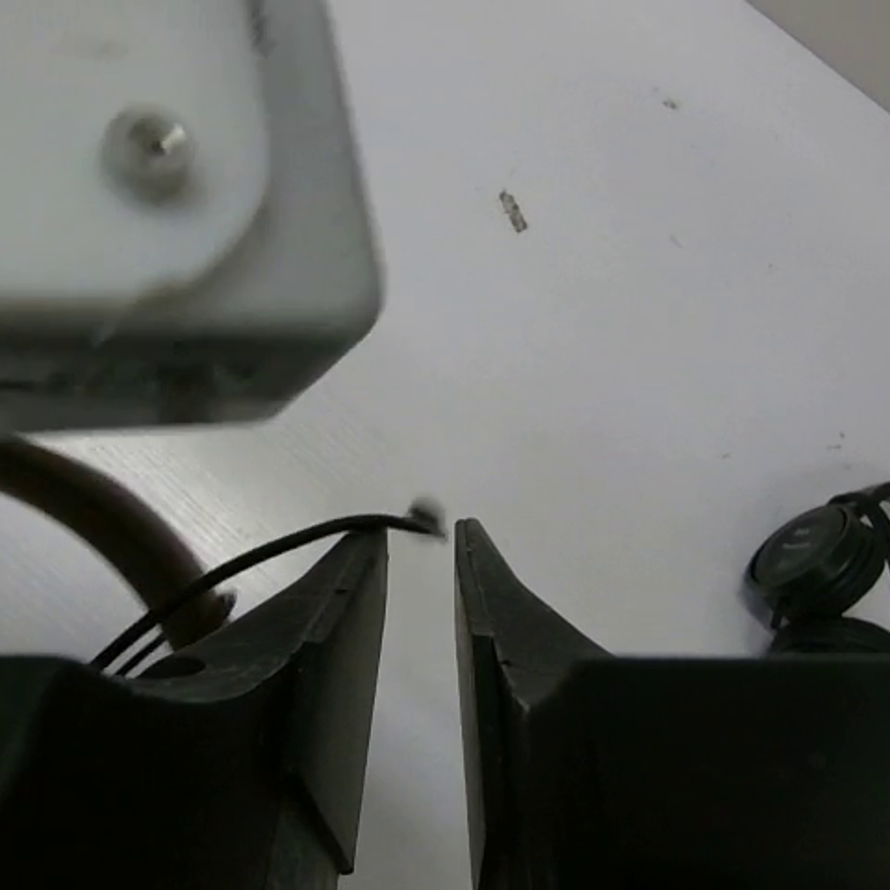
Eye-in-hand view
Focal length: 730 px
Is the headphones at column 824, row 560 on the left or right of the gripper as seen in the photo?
right

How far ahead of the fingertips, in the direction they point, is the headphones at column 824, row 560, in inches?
4.4 inches

